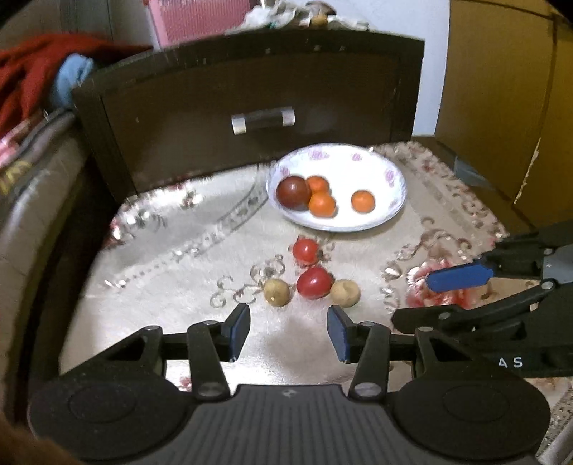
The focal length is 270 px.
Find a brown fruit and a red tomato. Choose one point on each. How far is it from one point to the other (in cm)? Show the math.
Brown fruit: pixel (277, 292), depth ≈ 24.8 cm
Red tomato: pixel (314, 283), depth ≈ 24.8 cm
Offset in the image plane ≈ 3.6 cm
Depth offset = 24.8 - 24.8 = 0.0 cm
Distance = √(offset in the image plane² + depth offset²) = √(3.6² + 0.0²) = 3.6 cm
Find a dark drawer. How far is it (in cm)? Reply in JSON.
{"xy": [251, 107], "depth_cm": 33.8}
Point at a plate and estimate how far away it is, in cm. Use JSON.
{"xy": [392, 204], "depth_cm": 30.9}
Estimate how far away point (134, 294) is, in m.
0.267
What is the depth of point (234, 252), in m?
0.306
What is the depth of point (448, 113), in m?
0.761
